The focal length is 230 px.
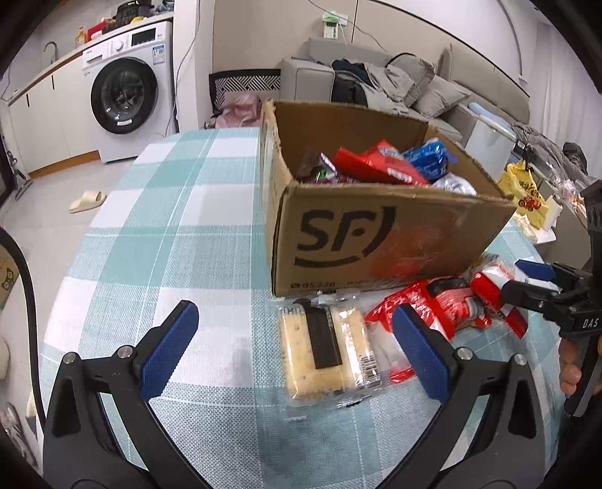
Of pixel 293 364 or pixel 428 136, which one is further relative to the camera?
pixel 428 136

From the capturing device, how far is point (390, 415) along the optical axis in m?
0.152

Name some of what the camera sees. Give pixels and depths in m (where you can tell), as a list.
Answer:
- checked tablecloth (162, 240): 0.273 m
- red-and-white bag (425, 312)
- cardboard SF box (376, 240): 0.176 m
- washing machine (124, 94): 1.285 m
- clear-wrapped cracker pack (325, 356)
- white-and-red noodle bag (496, 289)

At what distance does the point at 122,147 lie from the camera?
158.2 centimetres

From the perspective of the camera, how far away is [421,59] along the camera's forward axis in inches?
54.02

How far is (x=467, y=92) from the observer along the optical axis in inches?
57.18

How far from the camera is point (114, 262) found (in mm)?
237

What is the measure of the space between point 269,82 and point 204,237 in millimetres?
2364

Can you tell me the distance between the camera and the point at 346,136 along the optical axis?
1.030 ft

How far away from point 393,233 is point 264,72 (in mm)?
2460

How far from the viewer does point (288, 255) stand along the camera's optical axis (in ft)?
0.582

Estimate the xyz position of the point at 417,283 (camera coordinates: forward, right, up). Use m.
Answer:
(0.231, 0.139, -0.054)

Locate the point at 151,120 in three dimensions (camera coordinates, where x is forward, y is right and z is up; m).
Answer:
(1.508, -1.213, 0.977)

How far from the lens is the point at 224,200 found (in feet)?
1.116

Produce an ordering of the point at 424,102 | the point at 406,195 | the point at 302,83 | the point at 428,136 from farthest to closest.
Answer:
the point at 424,102, the point at 302,83, the point at 428,136, the point at 406,195

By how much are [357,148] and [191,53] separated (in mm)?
1809

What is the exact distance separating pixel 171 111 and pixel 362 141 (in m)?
1.863

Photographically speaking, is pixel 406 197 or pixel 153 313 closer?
pixel 406 197
